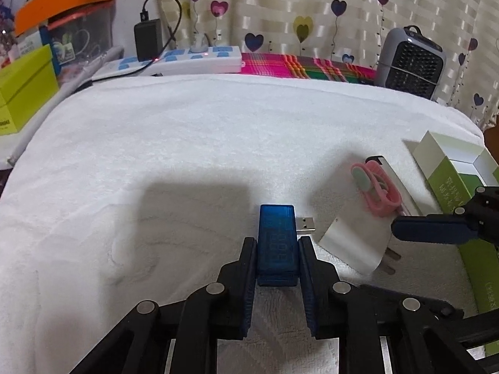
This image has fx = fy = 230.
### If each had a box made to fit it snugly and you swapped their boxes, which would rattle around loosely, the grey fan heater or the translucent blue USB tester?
The translucent blue USB tester

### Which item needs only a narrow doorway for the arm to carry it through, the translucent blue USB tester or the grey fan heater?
The translucent blue USB tester

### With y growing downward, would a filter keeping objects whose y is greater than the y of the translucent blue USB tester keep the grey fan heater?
No

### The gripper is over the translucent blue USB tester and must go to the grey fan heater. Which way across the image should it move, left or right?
Right

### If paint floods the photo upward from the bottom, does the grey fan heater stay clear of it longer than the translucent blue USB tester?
Yes

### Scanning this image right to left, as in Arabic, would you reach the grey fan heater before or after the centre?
Before

